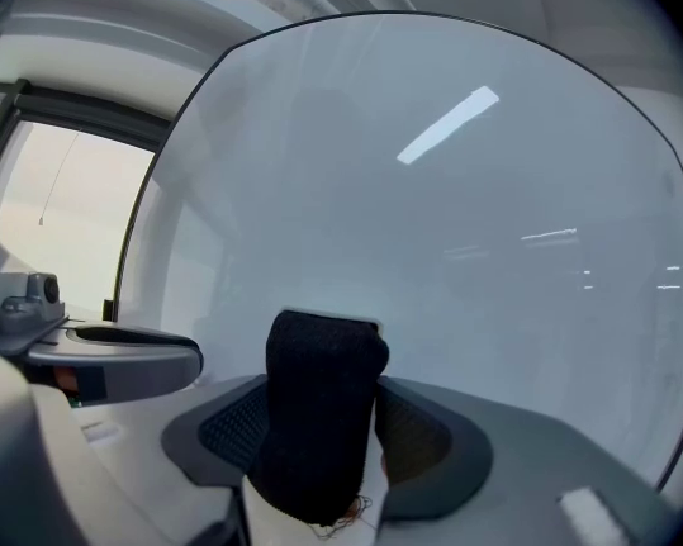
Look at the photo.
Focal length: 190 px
how far away is the eraser at pixel x=314, y=413 from the camera in this shot
Answer in inches. Say it as you would aloud.
three inches
How far is point x=475, y=308 to the eraser at pixel x=314, y=413 (inches)? Say it as you would aloud.
four inches
Compute the depth of point x=397, y=288 in camera coordinates. Answer in inches. Say it as you would aloud.
four inches
Find the distance between point x=420, y=389 and the camera. Answer in inches. Say it as you would aloud.
three inches
Give an estimate of the distance between point x=337, y=215 and point x=218, y=346. Answer in inches. Say it as you would aloud.
five inches
What's the camera's distance to point x=218, y=346 (inches)? Say it as you would aloud.
five inches
